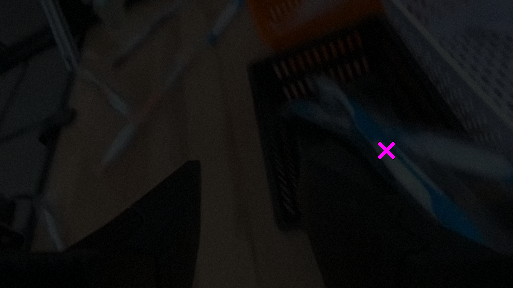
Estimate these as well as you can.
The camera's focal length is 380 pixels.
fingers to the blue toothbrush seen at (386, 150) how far ~13.5 cm
